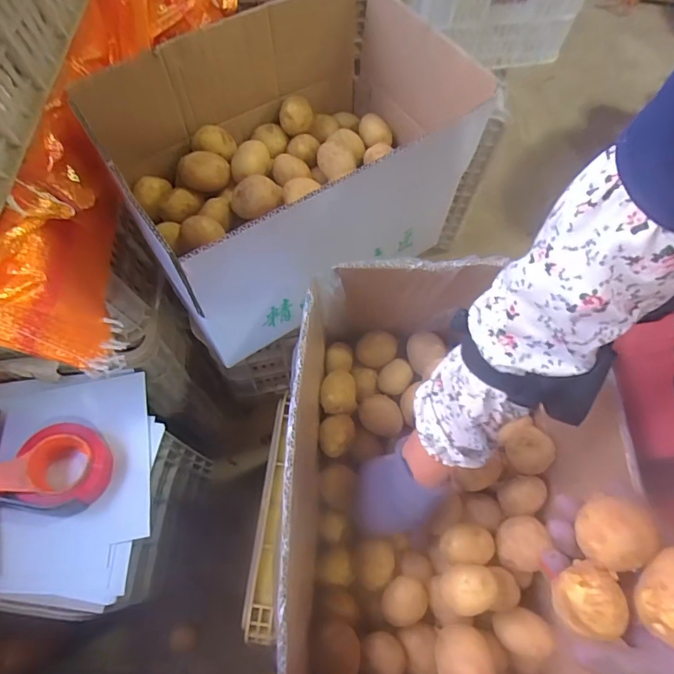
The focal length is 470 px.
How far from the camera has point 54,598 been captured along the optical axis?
61.8cm

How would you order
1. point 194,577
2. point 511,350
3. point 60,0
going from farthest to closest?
point 194,577 → point 60,0 → point 511,350

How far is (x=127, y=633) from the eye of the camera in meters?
1.000

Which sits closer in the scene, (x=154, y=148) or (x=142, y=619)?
(x=154, y=148)

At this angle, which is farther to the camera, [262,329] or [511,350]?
[262,329]

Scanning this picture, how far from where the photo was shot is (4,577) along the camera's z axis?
24.26 inches

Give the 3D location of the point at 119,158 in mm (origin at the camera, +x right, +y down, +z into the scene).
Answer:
(-294, -241, 622)

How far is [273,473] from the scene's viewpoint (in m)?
0.694

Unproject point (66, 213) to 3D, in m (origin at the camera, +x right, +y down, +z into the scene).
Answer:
(-0.280, -0.128, 0.476)

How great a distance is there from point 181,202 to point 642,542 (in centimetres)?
58.8

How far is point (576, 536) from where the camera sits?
32.9cm

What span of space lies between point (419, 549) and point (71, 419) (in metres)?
0.539

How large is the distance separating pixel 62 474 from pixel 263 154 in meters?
0.552

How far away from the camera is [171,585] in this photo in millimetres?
1068

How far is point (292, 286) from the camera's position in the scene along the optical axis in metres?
0.585

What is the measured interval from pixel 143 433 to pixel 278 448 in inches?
8.03

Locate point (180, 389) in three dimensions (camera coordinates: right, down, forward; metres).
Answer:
(-0.311, 0.104, 0.916)

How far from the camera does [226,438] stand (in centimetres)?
116.6

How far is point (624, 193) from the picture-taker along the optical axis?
244mm

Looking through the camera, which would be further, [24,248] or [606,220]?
[24,248]

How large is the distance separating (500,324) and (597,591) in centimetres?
18.2

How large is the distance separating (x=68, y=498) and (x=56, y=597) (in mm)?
138

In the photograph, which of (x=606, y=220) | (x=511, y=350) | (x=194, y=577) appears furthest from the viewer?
(x=194, y=577)
